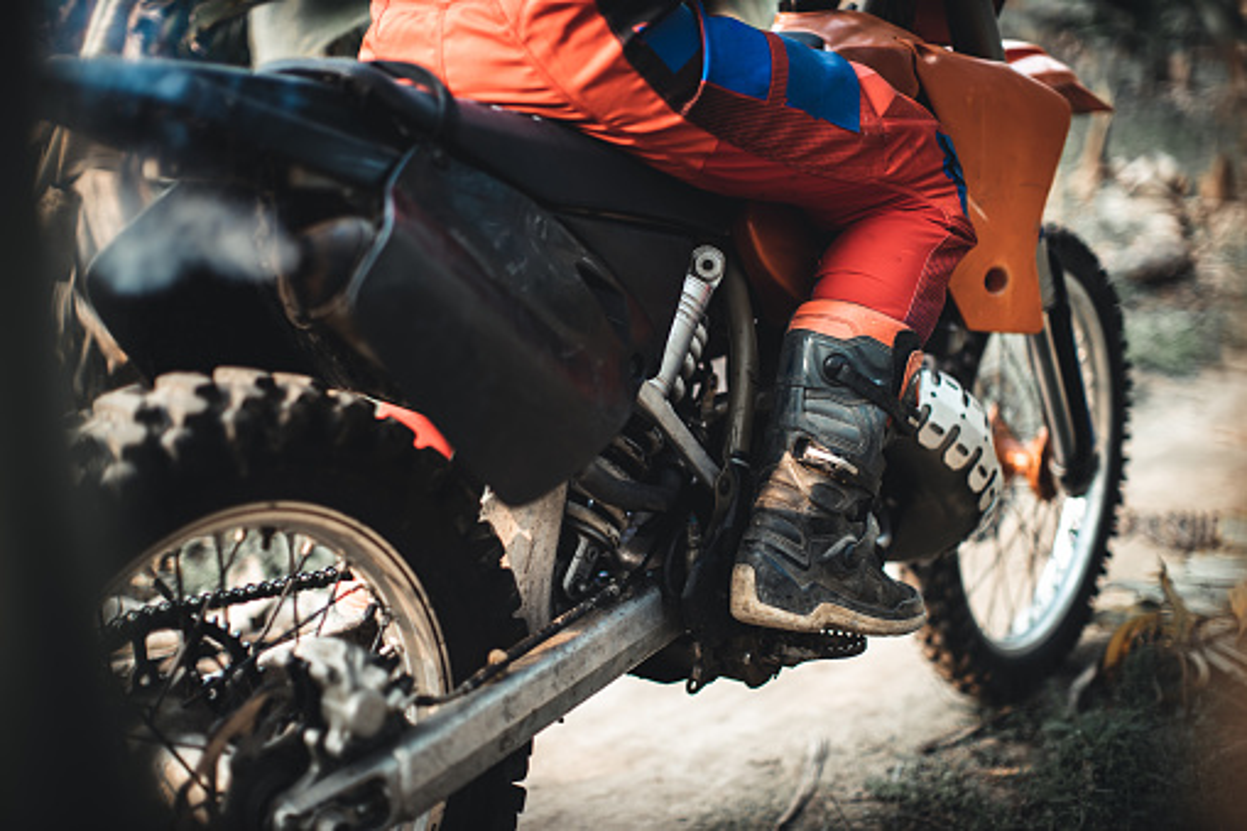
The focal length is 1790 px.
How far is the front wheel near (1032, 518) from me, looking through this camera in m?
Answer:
3.14
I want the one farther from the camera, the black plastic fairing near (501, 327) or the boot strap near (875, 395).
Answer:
boot strap
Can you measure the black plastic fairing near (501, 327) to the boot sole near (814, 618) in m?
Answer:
0.53
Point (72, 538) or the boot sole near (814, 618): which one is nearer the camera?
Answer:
point (72, 538)
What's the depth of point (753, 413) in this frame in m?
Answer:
2.11
